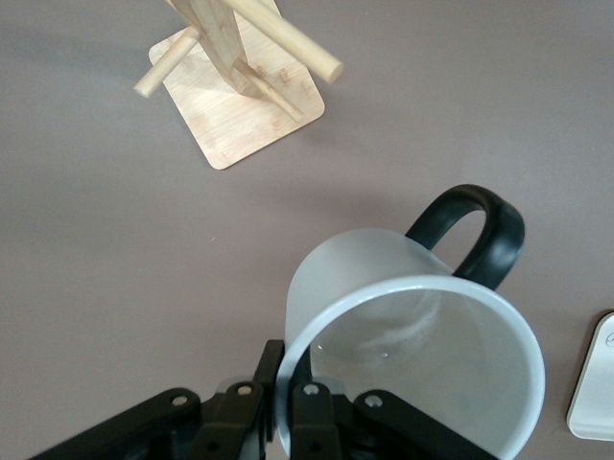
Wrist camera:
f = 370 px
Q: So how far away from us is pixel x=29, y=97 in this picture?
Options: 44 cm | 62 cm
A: 44 cm
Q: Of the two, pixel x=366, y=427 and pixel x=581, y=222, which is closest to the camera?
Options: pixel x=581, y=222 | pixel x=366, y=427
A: pixel x=366, y=427
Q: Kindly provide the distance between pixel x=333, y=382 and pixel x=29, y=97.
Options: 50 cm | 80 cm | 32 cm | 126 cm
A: 50 cm
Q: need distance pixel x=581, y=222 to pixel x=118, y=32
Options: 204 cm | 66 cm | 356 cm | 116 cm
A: 66 cm
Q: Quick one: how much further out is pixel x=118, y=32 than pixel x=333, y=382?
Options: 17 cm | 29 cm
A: 29 cm
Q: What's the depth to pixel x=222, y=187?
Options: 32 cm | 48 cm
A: 48 cm
